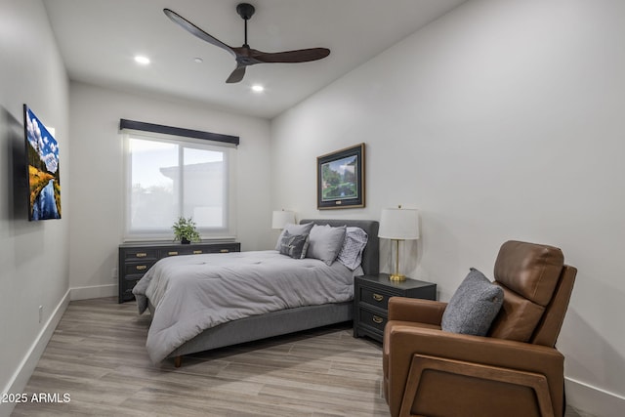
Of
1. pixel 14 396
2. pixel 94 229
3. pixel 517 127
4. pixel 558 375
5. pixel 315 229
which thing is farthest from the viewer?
pixel 94 229

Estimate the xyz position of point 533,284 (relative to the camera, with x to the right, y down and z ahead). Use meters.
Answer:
(1.07, 0.37, 1.58)

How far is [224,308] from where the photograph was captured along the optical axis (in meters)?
2.66

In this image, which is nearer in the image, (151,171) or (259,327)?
(259,327)

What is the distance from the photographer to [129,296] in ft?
14.1

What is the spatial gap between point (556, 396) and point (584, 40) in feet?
6.70

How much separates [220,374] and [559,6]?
11.2 feet

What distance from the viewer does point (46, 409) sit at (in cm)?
192

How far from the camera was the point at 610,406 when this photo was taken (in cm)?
186

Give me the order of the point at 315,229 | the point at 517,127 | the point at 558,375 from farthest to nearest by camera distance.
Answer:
the point at 315,229 > the point at 517,127 > the point at 558,375

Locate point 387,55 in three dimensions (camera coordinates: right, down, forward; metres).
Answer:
(0.80, -1.65, 3.51)

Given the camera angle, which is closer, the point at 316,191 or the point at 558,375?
the point at 558,375

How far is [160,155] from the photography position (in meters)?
5.03

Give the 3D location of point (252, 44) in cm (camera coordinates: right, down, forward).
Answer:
(-63, -172, 341)

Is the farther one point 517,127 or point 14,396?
point 517,127

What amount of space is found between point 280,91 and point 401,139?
6.92 ft

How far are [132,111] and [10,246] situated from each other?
347 cm

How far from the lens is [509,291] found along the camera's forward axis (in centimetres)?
178

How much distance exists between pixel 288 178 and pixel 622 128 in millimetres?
4146

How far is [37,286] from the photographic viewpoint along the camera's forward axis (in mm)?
2531

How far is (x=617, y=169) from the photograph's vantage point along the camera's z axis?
6.08 feet

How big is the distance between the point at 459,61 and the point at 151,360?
345 cm

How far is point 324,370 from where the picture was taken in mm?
2441
